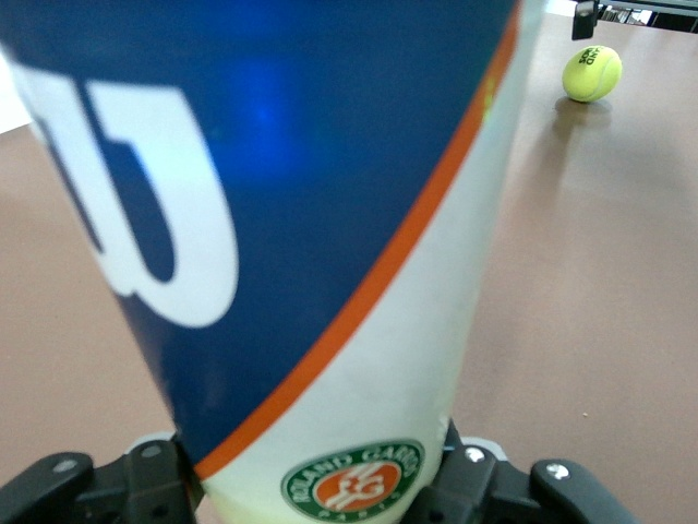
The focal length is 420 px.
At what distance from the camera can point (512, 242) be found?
0.339 m

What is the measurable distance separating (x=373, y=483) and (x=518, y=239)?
296mm

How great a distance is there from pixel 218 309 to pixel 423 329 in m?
0.032

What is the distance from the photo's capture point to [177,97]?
47mm

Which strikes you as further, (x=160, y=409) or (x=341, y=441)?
(x=160, y=409)

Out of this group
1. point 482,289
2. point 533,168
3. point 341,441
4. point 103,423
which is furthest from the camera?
point 533,168

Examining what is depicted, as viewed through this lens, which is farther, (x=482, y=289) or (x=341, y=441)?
(x=482, y=289)

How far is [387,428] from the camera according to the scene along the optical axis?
0.078 metres

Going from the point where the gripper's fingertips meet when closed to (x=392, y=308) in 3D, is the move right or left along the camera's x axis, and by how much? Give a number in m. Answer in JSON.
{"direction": "right", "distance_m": 0.016}

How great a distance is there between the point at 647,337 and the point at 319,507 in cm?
27.0

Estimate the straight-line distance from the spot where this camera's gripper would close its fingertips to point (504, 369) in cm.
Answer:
13.2

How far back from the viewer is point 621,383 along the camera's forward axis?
0.804 ft

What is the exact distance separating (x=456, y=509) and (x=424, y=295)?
0.161 feet

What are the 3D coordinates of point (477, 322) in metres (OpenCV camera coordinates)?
(0.081, 0.036, 0.276)

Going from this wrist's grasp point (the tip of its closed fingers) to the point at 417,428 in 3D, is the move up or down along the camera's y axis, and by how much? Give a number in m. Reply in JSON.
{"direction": "up", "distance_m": 0.030}

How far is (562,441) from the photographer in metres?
0.218

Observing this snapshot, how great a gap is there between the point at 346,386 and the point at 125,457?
3.04 inches

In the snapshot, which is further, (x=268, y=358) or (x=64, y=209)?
(x=64, y=209)

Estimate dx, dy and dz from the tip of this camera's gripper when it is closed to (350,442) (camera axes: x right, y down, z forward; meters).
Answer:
(0.010, -0.030, -0.087)

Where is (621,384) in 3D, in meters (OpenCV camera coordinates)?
(0.157, 0.069, 0.245)

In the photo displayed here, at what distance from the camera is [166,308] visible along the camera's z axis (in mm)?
63

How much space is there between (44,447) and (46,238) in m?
0.178

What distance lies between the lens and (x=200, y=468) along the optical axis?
9.8 centimetres

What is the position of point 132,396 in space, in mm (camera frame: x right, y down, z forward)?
(-118, 70, 226)

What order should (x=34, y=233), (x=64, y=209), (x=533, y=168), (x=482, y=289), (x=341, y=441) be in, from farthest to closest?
(x=533, y=168), (x=64, y=209), (x=34, y=233), (x=482, y=289), (x=341, y=441)

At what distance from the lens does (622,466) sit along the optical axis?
0.209 meters

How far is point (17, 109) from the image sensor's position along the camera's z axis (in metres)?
0.483
